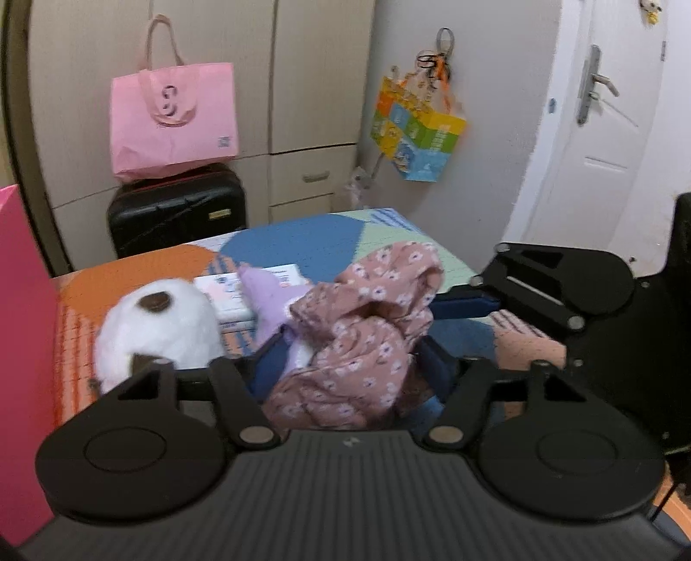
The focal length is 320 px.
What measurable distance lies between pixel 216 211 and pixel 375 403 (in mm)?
682

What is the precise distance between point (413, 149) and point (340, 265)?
0.559m

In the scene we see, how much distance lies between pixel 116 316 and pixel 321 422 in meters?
0.108

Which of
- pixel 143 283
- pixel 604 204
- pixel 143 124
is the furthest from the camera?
pixel 604 204

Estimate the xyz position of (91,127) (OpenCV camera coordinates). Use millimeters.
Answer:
(-652, -353, 561)

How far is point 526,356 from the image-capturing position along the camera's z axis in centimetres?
21.5

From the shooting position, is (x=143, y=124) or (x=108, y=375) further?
(x=143, y=124)

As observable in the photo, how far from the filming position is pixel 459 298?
165 millimetres

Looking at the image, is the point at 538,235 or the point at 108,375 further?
the point at 538,235

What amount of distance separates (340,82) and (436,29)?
36.7 cm

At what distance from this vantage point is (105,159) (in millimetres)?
633

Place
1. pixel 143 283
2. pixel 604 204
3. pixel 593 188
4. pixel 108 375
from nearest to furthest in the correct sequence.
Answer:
pixel 108 375 < pixel 143 283 < pixel 593 188 < pixel 604 204

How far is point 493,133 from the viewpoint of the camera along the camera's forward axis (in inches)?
25.34

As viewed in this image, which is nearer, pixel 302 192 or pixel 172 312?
pixel 172 312

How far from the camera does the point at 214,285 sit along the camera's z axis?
211 mm

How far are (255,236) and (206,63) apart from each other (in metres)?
0.612

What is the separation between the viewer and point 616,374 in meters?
0.094

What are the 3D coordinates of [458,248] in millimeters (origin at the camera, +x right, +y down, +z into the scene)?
(297, -49, 846)

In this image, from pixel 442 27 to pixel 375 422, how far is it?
3.011 feet

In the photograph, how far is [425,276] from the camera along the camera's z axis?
13.4 cm

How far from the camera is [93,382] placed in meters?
0.114

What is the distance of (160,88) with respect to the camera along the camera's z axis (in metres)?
0.572

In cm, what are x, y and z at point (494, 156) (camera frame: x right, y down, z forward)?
(33.5, -25.3, 66.0)
